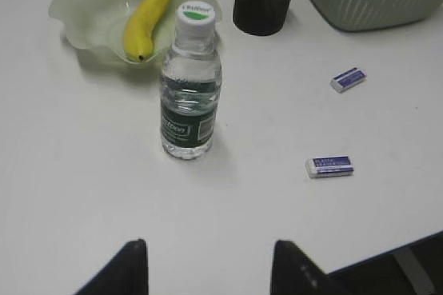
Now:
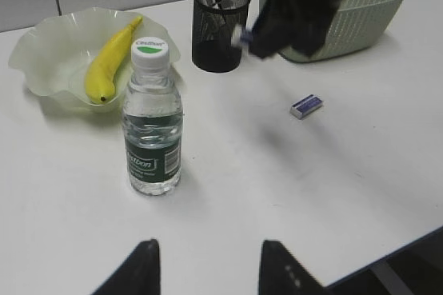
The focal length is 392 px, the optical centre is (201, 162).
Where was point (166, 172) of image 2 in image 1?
[199, 138]
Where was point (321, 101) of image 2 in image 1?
[364, 76]
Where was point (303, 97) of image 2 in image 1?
[346, 69]
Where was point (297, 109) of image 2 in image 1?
[339, 82]
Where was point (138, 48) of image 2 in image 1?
[184, 13]
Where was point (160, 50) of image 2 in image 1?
[206, 17]
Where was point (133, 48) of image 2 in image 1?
[179, 12]
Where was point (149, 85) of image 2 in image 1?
[191, 51]
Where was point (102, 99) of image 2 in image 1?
[140, 58]
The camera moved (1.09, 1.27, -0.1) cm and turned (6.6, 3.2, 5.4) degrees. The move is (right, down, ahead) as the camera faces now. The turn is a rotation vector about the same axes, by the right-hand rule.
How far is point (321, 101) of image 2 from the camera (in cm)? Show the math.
Match in image 1: (364, 76)
Lens distortion: small
Without the rotation = (364, 76) rotated by (-6.6, -3.2, -5.4) degrees = (330, 110)
Parallax in x = 330 - 321 = 9 px, too small to triangulate
Depth: about 54.2 cm
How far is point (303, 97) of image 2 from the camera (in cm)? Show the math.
Match in image 1: (346, 69)
Lens distortion: small
Without the rotation = (346, 69) rotated by (-6.6, -3.2, -5.4) degrees = (312, 105)
Parallax in x = 312 - 303 = 9 px, too small to triangulate
Depth: about 56.2 cm
